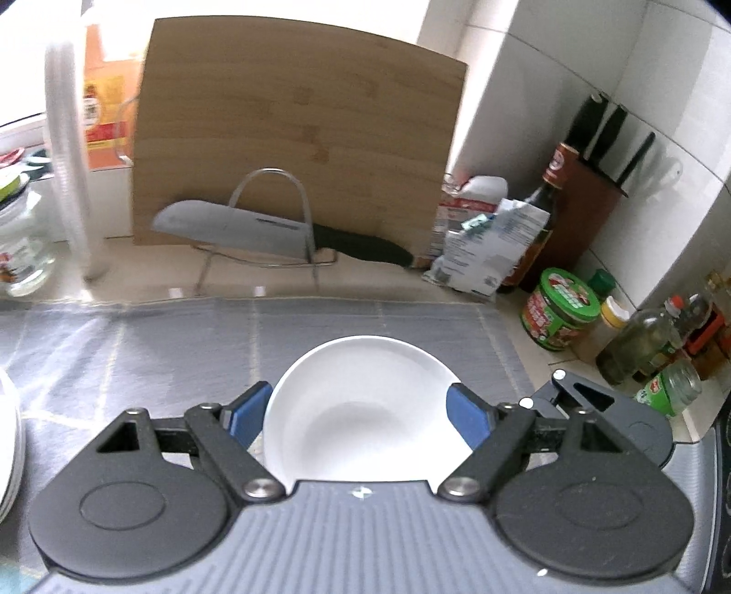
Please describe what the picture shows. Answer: A robotic gripper with blue finger pads is positioned around a white bowl on a grey cloth, with a knife on a wire stand, a wooden board, and various bottles and jars on the counter behind it.
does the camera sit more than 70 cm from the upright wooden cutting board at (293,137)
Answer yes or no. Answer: no
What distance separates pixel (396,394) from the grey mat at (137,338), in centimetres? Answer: about 27.6 cm
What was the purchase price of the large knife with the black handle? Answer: The price of the knife cannot be determined from the photo.
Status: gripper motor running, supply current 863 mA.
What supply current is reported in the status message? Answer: The reported supply current is 863 mA.
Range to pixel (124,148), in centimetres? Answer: about 29.9 cm
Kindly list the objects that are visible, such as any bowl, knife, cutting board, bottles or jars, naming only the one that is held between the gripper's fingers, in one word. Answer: Bowl
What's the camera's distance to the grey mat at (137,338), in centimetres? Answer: about 29.3 cm
